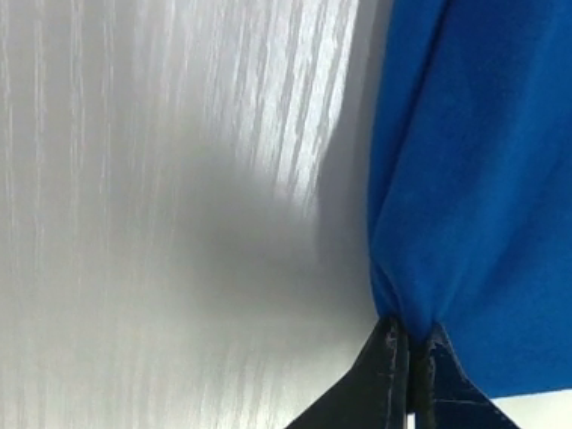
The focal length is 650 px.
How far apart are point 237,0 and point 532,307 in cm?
10.2

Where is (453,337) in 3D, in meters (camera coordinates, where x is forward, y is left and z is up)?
(0.153, -0.041, -0.030)

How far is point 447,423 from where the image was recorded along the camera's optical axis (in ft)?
0.27

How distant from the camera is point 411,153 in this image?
13.0cm

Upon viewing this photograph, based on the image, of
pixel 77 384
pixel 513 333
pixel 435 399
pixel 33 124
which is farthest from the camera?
pixel 513 333

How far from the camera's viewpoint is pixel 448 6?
12.5 cm

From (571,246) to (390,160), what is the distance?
2.30 inches

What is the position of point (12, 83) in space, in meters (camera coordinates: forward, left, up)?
(0.109, 0.040, 0.019)

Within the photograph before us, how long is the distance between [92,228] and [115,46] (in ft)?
0.10

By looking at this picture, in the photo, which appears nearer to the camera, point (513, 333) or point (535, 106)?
point (535, 106)

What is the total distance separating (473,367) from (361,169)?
65 millimetres

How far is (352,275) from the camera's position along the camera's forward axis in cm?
14.3

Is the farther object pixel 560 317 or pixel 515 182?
pixel 560 317

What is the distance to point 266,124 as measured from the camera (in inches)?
4.86

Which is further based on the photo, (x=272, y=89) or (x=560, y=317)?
(x=560, y=317)

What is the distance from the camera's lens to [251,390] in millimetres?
147

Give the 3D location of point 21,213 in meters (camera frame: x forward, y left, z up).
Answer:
(0.117, 0.042, 0.000)

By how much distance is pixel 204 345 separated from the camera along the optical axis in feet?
0.45

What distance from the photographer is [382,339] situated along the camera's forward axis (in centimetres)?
12.5

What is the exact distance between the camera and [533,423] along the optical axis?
0.19m

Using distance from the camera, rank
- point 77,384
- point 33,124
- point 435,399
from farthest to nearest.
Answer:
point 77,384, point 33,124, point 435,399

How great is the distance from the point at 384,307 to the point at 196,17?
6.9 cm
